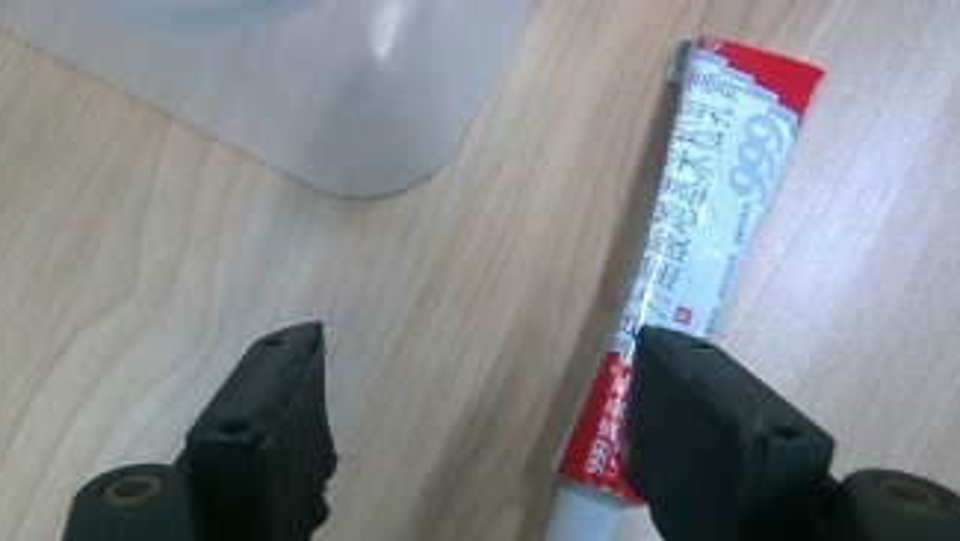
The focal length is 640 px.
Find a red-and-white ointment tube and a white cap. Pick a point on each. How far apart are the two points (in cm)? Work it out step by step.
Red-and-white ointment tube: pixel (748, 87), depth ≈ 14.7 cm
White cap: pixel (586, 512), depth ≈ 14.0 cm
Offset across the image ≈ 10.4 cm
Depth offset = 14.7 − 14.0 = 0.7 cm
Total distance = √(offset across the image² + depth offset²) = √(10.4² + 0.7²) = 10.4 cm
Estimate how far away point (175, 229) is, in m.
0.178
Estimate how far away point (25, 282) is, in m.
0.184
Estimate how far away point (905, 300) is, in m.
0.149
